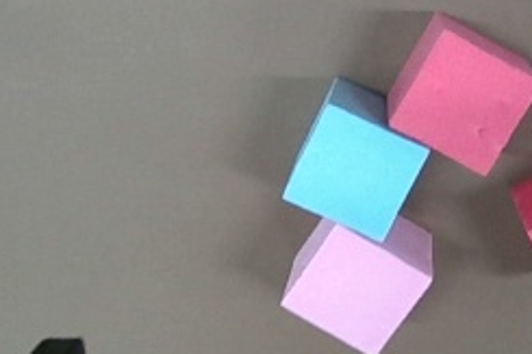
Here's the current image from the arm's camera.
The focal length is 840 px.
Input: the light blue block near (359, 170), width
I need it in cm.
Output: Roughly 6.0 centimetres
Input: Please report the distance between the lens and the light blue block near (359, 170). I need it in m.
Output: Roughly 0.447 metres
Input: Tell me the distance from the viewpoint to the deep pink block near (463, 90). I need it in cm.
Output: Roughly 43.9 centimetres
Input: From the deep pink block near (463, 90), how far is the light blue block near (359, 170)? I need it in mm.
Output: Roughly 70 millimetres
